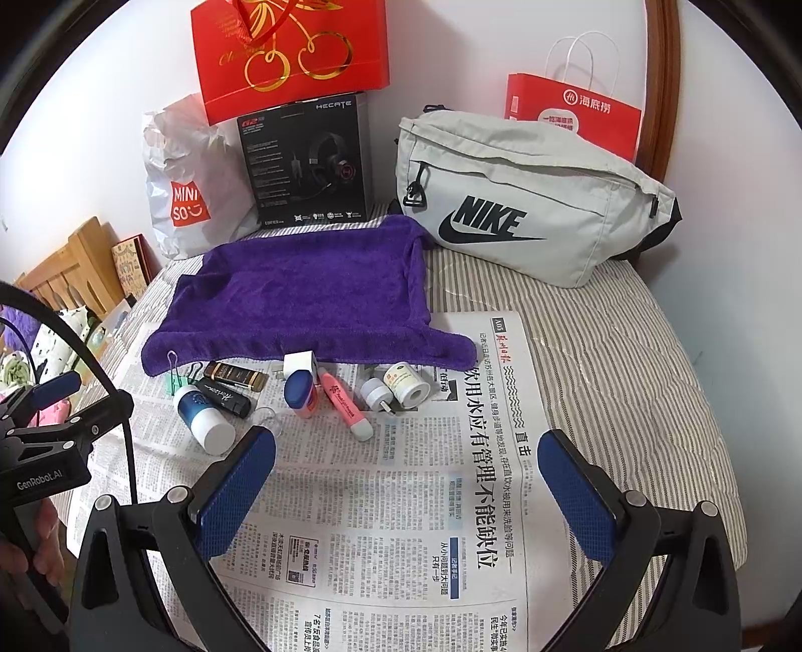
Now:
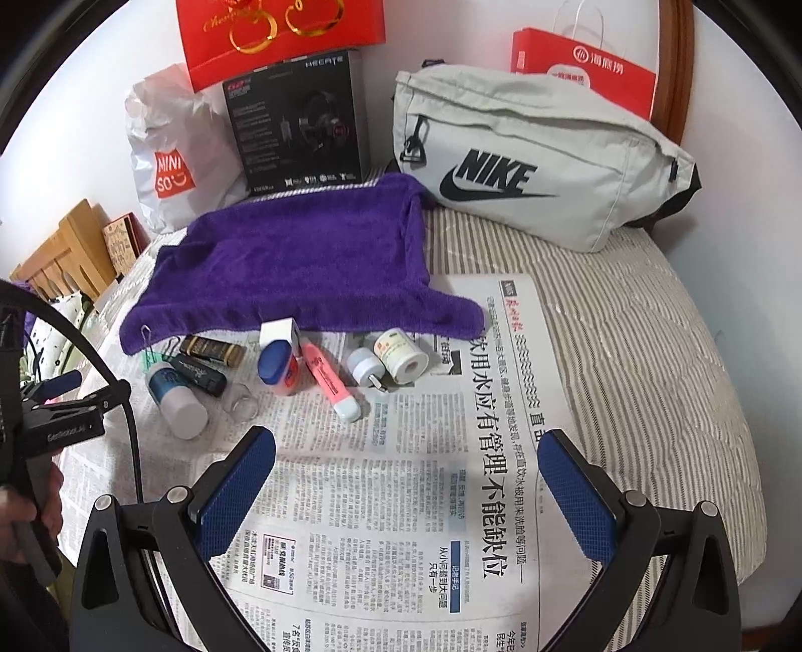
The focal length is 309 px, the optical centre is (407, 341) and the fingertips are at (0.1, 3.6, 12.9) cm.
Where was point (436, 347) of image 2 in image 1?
[436, 377]
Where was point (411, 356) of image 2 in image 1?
[416, 385]
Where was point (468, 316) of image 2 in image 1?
[463, 350]
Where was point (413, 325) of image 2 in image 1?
[417, 358]
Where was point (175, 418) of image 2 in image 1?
[205, 436]
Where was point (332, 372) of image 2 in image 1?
[348, 398]
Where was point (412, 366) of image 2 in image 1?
[416, 394]
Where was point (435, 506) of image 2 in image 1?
[437, 508]
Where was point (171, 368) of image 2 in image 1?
[198, 391]
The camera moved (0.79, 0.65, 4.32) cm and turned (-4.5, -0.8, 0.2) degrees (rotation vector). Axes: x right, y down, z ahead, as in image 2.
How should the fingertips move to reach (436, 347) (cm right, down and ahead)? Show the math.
Same point in image 1: (436, 377)
Lens distortion: small
Without the rotation = (436, 377) rotated by (4.5, 0.8, -0.2) degrees = (440, 352)
Shift in y = 352 - 347 = 5 px, too small to triangulate
Depth by eye ≈ 25.0 cm
Right of the camera = (x - centre x) * depth / focal length = (436 - 407) * 25.0 / 309 = 2.3 cm
Down from the camera = (y - centre y) * depth / focal length = (347 - 341) * 25.0 / 309 = 0.5 cm
From the fingertips = (right, down, depth) - fingertips = (2.3, 0.5, 25.0) - (0.1, 3.6, 12.9) = (2.2, -3.1, 12.1) cm
Between the fingers? no
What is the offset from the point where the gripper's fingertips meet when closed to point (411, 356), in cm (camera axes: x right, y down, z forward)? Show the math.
Same point in image 1: (416, 385)
Lens distortion: small
Without the rotation = (416, 385) rotated by (4.5, 0.8, -0.2) degrees = (420, 360)
Shift in x = 420 - 411 = 9 px, too small to triangulate
Depth by eye ≈ 21.3 cm
Right of the camera = (x - centre x) * depth / focal length = (411 - 407) * 21.3 / 309 = 0.3 cm
Down from the camera = (y - centre y) * depth / focal length = (356 - 341) * 21.3 / 309 = 1.0 cm
From the fingertips = (right, down, depth) - fingertips = (0.3, 1.0, 21.3) - (0.1, 3.6, 12.9) = (0.2, -2.6, 8.4) cm
Between the fingers? no
